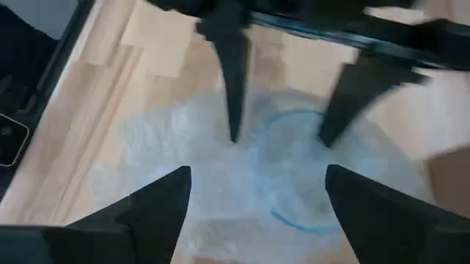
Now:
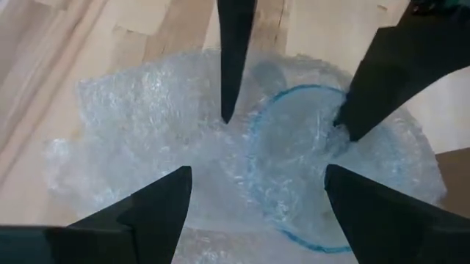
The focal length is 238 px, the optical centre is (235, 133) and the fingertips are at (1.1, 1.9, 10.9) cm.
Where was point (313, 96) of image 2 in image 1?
[299, 118]
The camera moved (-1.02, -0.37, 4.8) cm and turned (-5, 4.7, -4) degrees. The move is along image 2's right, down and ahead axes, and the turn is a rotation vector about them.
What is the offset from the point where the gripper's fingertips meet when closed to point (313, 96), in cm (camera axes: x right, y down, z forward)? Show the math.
Same point in image 1: (299, 118)
Lens distortion: small
Without the rotation = (299, 118) rotated by (5, -4.7, 4) degrees = (281, 101)
Disparity in x = 281 − 313 = -32 px
Pixels from centre = 281 − 235 = 46 px
Depth = (focal length × move right − pixels from centre × move ahead) / disparity = (238 × (-1.02) − 46 × 4.8) / (-32) = (-242.76 − 220.8) / (-32) = -463.56 / (-32) = 14.5 cm
Right of the camera = (x − centre x) × depth / focal length = (313 − 235) × 14.5 / 238 = 4.8 cm
Down from the camera = (y − centre y) × depth / focal length = (96 − 133) × 14.5 / 238 = -2.3 cm
From the fingertips = (right, down, depth) − fingertips = (4.8, -2.3, 14.5) − (1.1, 1.9, 10.9) = (3.7, -4.2, 3.6) cm
Between the fingers? no
